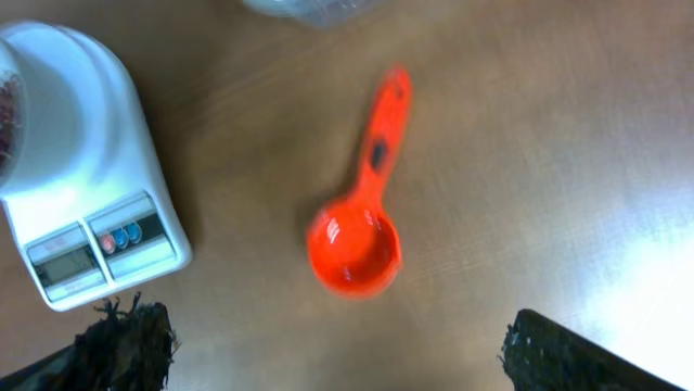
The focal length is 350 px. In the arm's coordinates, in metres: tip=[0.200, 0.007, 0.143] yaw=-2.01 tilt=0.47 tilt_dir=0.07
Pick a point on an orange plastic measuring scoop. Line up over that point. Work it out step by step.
Orange plastic measuring scoop: pixel (352, 244)
Going straight down, the gripper lands at: (398, 242)
Error right in the image ≈ -0.032 m
Error up in the image ≈ -0.004 m
Image right, in the arm's axes = (cos(yaw), sin(yaw)) = (cos(-2.01), sin(-2.01)) = (-0.425, -0.905)
Image up, in the arm's axes = (-sin(yaw), cos(yaw)) = (0.905, -0.425)
Move = error right · image right + error up · image up = -0.032 · (-0.425, -0.905) + (-0.004) · (0.905, -0.425) = (0.010, 0.031) m
Target = tip + move = (0.200, 0.007) + (0.010, 0.031) = (0.210, 0.038) m
Length of the move = √(0.010² + 0.031²) = 0.033 m
Lined up already (within 0.02 m)? 0.033 ≥ 0.02, so no
